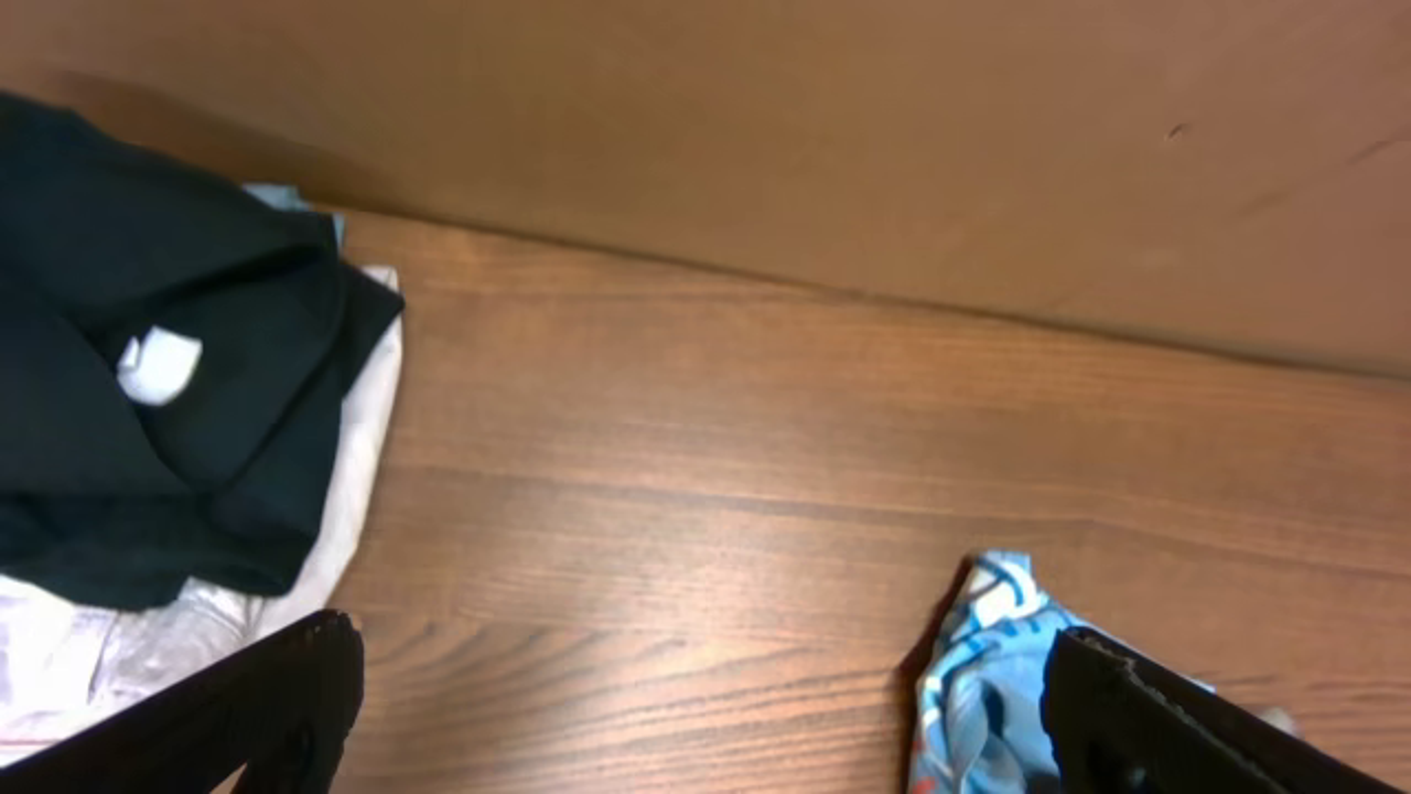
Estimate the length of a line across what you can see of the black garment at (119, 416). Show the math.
Physical size ~ 18.1 cm
Edges: (54, 592), (210, 175)
Size in pixels = sqrt((210 - 54)**2 + (592 - 175)**2) = 445 px
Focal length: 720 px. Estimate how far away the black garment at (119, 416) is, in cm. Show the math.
Depth = focal length * physical size / size in pixels = 720 * 18.1 / 445 = 29.3 cm
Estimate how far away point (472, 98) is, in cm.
35.1
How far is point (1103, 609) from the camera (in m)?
0.51
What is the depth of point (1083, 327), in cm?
57.8
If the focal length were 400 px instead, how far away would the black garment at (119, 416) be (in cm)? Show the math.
Depth = focal length * physical size / size in pixels = 400 * 18.1 / 445 = 16.3 cm
